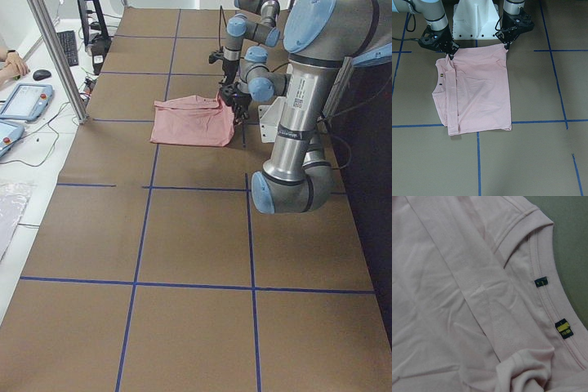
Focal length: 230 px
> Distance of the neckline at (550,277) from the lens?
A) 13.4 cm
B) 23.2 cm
B)
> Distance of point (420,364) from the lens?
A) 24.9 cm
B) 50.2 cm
A)
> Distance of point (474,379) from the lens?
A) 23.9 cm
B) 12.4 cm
A)
